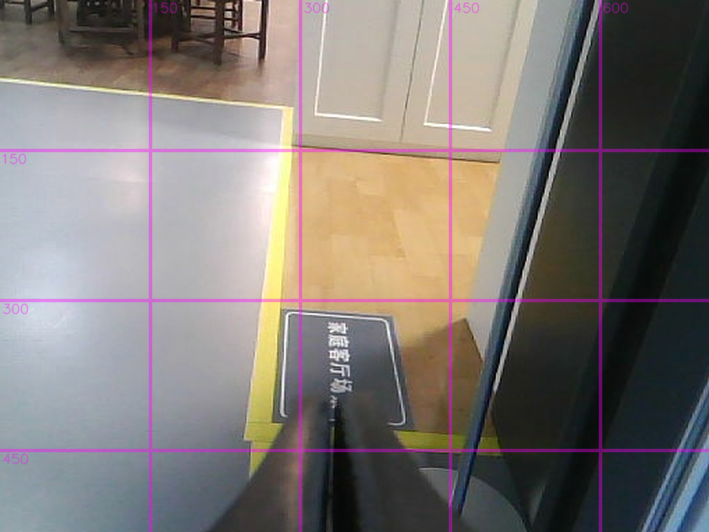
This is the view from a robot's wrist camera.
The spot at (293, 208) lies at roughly 2.43 m from the camera.
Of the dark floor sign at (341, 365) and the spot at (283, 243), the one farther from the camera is the spot at (283, 243).
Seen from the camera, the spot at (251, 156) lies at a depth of 2.83 m.
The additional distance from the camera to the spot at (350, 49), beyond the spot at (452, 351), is 1.20 m.
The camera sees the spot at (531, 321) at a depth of 1.31 m.
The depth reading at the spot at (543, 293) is 1.26 m.
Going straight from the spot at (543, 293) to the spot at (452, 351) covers 0.54 m.
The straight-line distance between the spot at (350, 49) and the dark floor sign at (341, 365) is 1.76 m.
